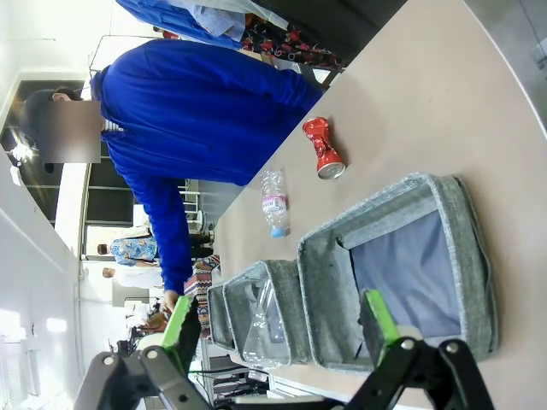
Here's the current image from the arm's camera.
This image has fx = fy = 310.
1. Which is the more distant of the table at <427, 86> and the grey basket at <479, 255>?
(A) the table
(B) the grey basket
(A)
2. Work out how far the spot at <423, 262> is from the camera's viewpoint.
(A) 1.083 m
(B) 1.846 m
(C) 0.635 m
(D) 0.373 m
(D)
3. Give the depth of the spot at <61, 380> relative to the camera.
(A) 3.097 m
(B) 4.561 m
(A)
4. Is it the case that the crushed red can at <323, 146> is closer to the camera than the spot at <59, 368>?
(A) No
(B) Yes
(B)
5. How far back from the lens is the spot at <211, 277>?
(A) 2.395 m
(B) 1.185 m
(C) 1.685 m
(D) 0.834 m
(A)
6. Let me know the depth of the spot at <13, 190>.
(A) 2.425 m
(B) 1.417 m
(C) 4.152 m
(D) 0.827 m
(A)
